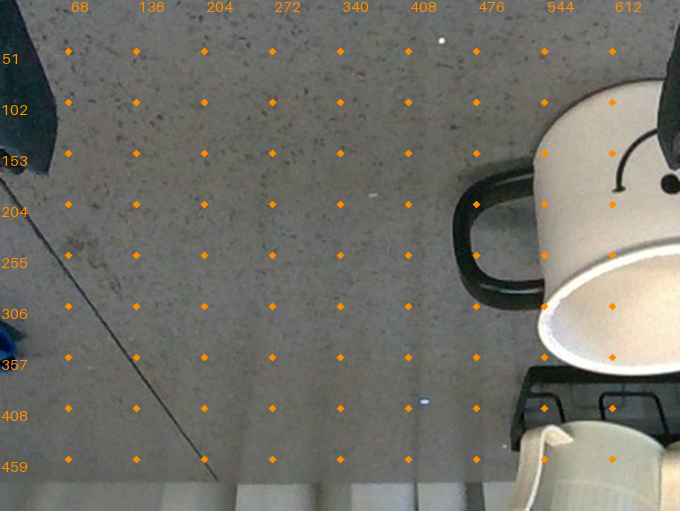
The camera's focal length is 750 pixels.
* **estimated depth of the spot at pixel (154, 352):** 20 inches
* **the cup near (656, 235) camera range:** 9 inches
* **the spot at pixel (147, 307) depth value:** 18 inches
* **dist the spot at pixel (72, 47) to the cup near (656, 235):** 9 inches
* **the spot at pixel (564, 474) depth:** 17 inches
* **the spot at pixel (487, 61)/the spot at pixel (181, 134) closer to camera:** The spot at pixel (487, 61)
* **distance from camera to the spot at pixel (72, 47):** 12 inches
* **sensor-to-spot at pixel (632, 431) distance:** 17 inches
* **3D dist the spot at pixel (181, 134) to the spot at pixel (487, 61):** 5 inches
